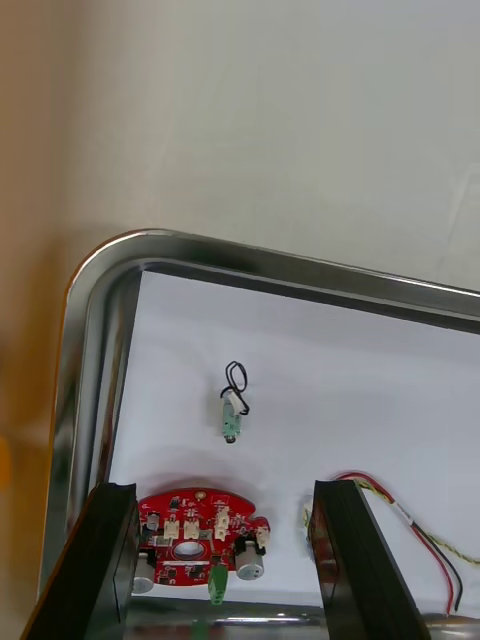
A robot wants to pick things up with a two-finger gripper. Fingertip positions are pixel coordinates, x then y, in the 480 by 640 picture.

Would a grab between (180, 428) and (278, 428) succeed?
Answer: Yes

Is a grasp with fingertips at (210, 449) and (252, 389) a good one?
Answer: No

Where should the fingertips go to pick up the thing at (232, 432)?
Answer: [[201, 422], [260, 419]]

